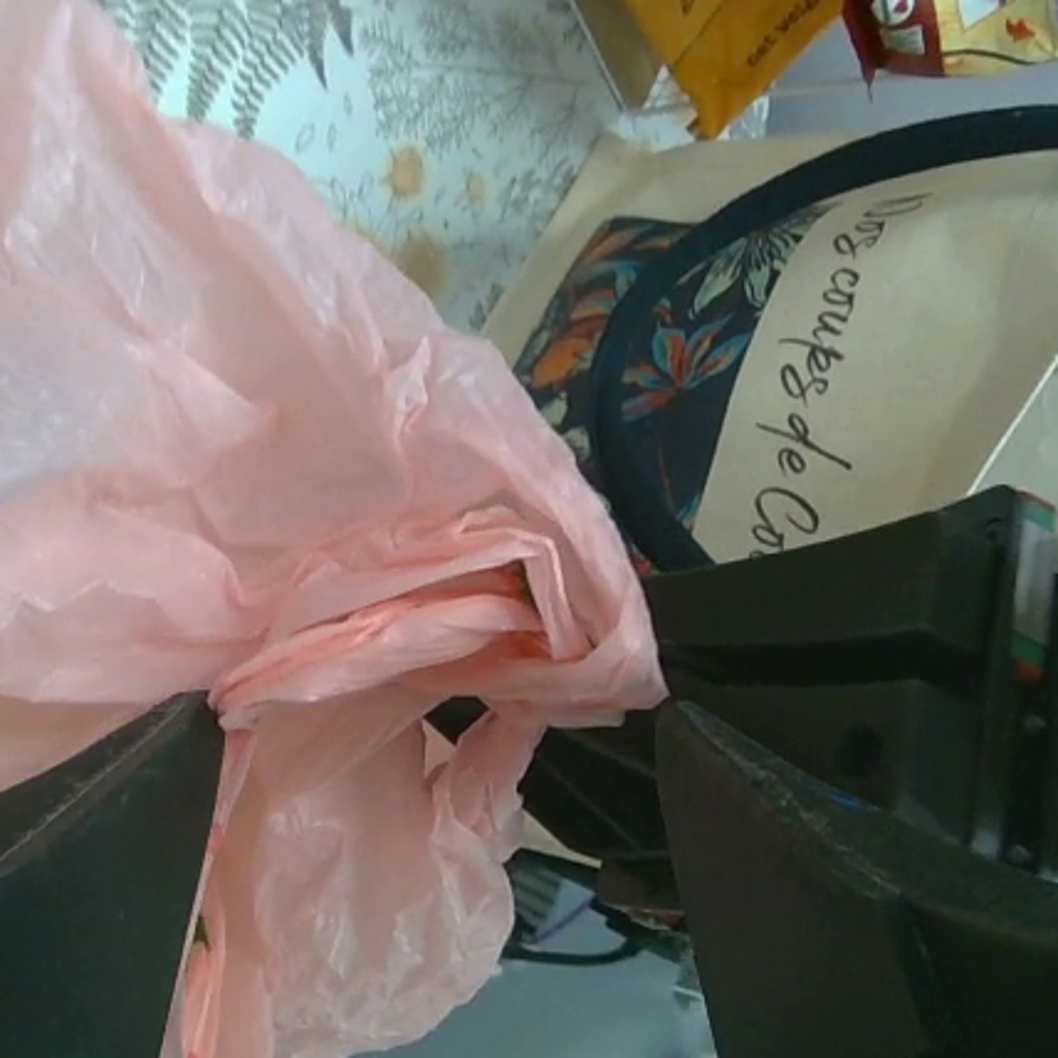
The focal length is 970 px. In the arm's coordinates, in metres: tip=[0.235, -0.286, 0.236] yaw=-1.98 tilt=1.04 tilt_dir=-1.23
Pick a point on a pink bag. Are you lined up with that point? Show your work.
Pink bag: pixel (58, 418)
Going straight down, the gripper lands at: (386, 705)
Gap right in the picture ~ -0.023 m
Gap up in the picture ~ 0.045 m
Picture right, in the arm's axes = (cos(yaw), sin(yaw)) = (cos(-1.98), sin(-1.98)) = (-0.398, -0.917)
Picture up, in the arm's axes = (-sin(yaw), cos(yaw)) = (0.917, -0.398)
Move = gap right * picture right + gap up * picture up = -0.023 * (-0.398, -0.917) + 0.045 * (0.917, -0.398) = (0.050, 0.003) m
New position = tip + move = (0.235, -0.286) + (0.050, 0.003) = (0.285, -0.283) m
Distance to move = sqrt(0.050**2 + 0.003**2) = 0.050 m
Lined up (within 0.02 m)? 0.050 >= 0.02, so no
